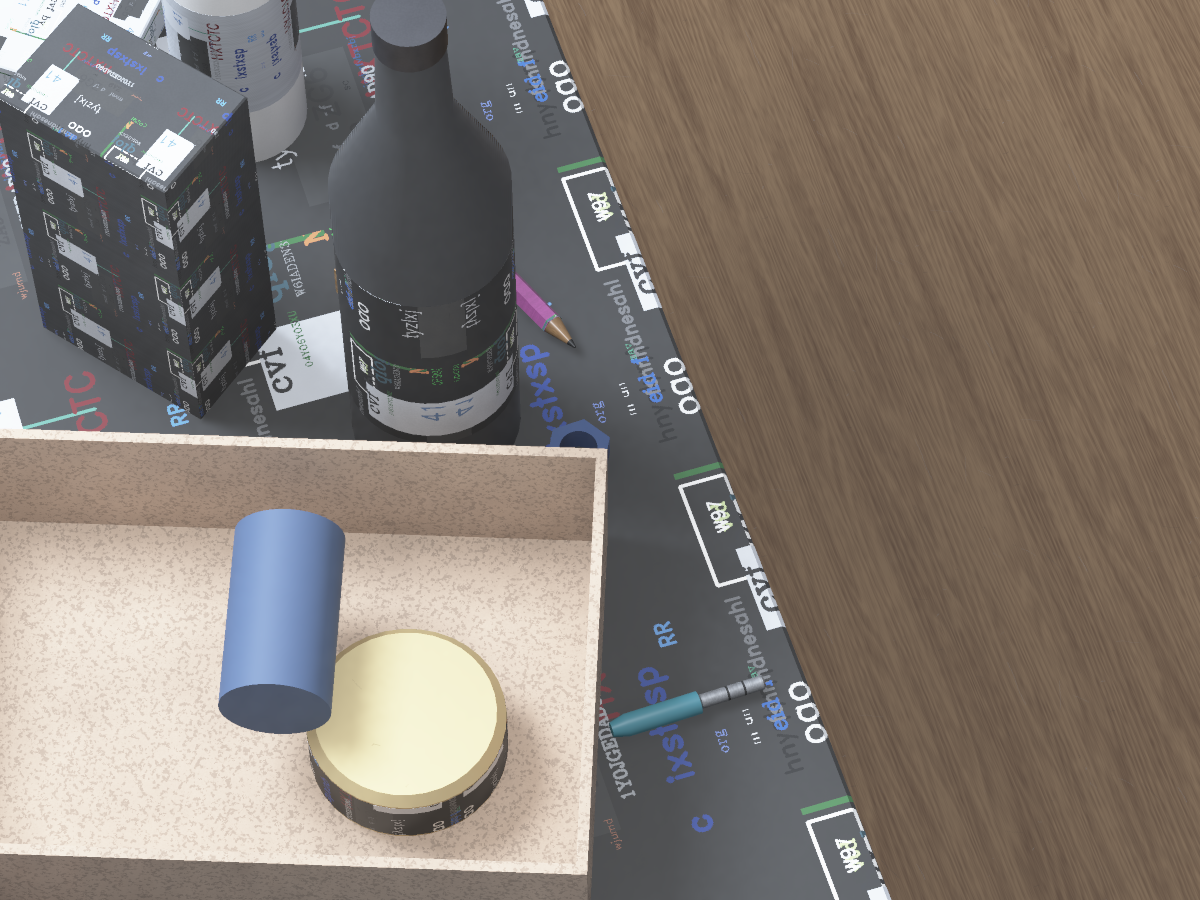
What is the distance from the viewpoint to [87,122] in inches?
71.42

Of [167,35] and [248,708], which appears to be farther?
[167,35]

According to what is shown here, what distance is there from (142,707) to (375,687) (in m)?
0.108

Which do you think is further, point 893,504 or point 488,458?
point 893,504

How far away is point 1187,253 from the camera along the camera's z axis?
122.47 inches

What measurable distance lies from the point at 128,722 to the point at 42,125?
0.854 ft

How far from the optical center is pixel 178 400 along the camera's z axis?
1.950m

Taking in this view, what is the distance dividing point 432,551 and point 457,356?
0.111m

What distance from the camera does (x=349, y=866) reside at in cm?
175.7

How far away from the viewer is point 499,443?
6.320 ft

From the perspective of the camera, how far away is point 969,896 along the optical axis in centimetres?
285.4

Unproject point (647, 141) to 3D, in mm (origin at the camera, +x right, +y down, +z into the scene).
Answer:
(35, -224, 3162)

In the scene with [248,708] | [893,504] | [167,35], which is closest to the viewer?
[248,708]

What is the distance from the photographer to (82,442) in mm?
1862

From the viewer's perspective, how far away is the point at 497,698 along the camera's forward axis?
1839 mm

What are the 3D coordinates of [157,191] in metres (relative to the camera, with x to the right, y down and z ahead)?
(-0.183, -0.107, 1.800)

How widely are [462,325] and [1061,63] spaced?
4.748ft
